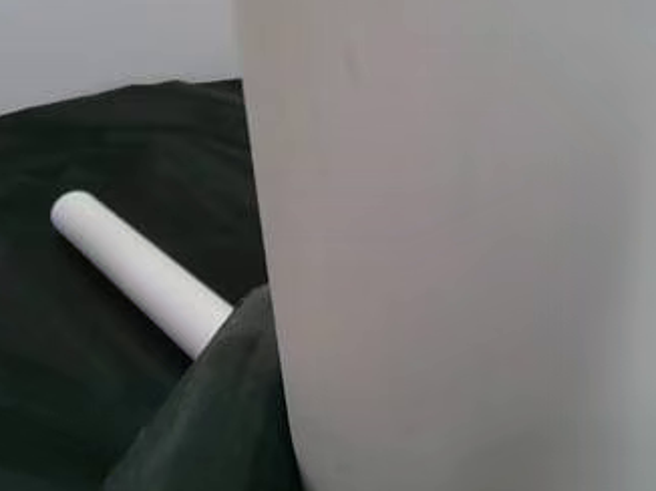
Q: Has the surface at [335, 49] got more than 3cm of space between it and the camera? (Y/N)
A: Y.
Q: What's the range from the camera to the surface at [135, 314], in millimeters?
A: 388
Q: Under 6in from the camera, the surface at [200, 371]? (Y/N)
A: Y.
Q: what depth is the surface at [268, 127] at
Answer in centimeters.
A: 5.9
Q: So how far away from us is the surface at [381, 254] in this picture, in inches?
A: 2.2
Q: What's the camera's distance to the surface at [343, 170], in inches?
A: 2.2
